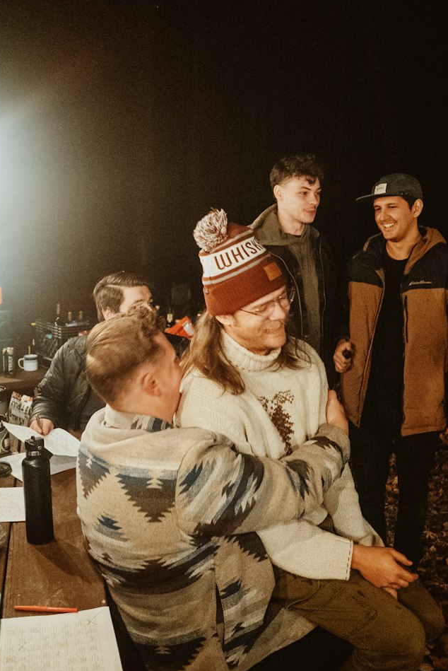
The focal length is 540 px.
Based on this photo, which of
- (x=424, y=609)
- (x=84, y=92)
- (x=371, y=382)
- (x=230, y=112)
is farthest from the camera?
(x=230, y=112)

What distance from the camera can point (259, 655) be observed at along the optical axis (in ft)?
6.37

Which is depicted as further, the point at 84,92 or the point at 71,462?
the point at 84,92

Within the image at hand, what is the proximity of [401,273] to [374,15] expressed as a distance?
9037 mm

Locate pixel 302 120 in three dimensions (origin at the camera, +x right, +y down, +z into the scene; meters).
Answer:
(1.33, -3.67, 9.47)

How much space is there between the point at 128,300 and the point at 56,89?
14.1 feet

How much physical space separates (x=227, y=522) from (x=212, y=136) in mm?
7703

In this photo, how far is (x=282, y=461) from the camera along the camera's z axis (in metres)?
1.99

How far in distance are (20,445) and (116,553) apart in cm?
157

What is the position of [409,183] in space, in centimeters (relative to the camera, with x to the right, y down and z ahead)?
(112, -92, 337)

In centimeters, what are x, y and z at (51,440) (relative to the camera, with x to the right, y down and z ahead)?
(-99, 61, 304)

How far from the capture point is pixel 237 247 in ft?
7.49

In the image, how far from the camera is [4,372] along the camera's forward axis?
537cm

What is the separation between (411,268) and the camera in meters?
3.39

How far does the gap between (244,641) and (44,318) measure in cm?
572

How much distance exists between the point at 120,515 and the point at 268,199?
817 cm

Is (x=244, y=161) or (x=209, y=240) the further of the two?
(x=244, y=161)

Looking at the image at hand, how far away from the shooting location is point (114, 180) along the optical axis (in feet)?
23.9

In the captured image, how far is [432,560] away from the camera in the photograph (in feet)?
13.4

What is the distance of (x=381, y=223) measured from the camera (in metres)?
3.46

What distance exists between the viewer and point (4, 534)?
2056 mm

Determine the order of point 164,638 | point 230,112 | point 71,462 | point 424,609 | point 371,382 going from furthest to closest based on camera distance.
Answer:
1. point 230,112
2. point 371,382
3. point 71,462
4. point 424,609
5. point 164,638

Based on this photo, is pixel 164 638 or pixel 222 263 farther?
pixel 222 263
